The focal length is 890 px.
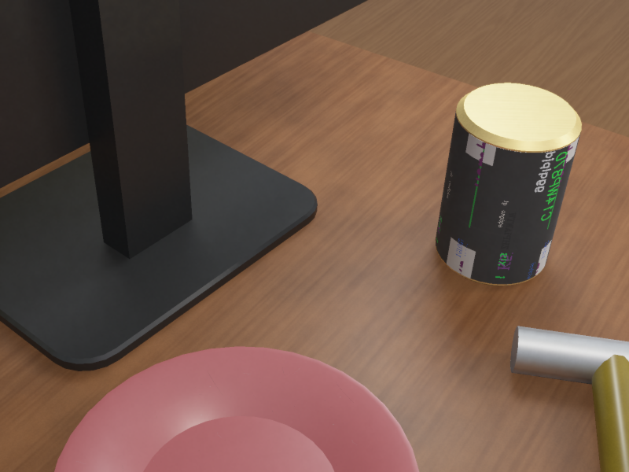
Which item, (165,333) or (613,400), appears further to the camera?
(165,333)

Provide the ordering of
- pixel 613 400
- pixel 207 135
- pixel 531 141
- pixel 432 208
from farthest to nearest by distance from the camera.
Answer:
pixel 207 135 → pixel 432 208 → pixel 531 141 → pixel 613 400

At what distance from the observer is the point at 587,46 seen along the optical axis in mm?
2175

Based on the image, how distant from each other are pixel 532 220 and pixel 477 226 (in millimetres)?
33

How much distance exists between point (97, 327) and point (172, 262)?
0.228 feet

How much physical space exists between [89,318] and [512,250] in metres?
0.26

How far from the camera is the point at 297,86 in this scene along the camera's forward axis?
2.497 feet

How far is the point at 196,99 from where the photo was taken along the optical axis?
73.9 cm

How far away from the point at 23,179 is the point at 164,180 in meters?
0.14

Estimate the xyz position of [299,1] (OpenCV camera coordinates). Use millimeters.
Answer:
(-10, -166, 632)

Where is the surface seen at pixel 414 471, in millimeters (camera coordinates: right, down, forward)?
(49, 116, 438)

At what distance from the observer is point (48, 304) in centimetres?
53.0

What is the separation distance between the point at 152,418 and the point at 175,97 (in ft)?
0.62

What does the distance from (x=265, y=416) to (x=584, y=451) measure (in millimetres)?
170

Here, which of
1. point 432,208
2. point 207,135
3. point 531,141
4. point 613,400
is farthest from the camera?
point 207,135

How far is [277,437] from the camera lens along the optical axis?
46.8 centimetres

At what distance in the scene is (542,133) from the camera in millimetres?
511

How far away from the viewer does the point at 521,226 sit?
1.764 feet

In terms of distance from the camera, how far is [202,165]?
0.65m

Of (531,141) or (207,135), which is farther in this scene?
(207,135)

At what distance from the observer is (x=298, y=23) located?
64.2cm

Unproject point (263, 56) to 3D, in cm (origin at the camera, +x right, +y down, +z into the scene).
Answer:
(-4.6, -16.1, 80.1)

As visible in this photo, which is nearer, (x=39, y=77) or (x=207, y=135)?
(x=39, y=77)
